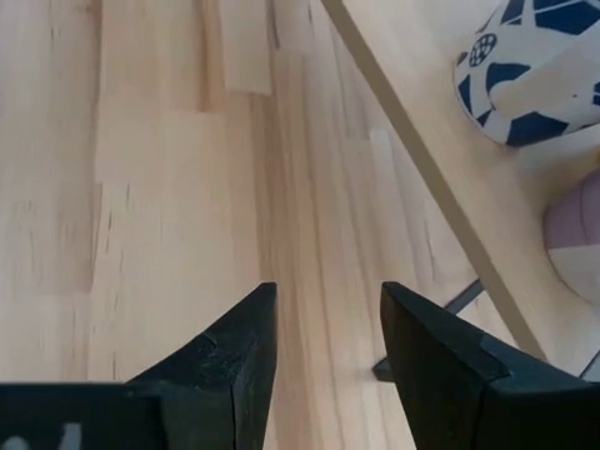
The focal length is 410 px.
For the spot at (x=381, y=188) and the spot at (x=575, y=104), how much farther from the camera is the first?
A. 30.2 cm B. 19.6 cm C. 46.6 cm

B

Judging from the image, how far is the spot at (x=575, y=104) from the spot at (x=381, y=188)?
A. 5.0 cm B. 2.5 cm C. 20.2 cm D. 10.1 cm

C

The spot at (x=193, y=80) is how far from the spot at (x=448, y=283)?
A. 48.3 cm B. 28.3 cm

B

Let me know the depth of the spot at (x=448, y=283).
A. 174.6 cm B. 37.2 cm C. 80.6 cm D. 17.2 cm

B

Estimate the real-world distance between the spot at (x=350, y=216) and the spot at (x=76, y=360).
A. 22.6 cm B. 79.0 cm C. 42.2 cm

A

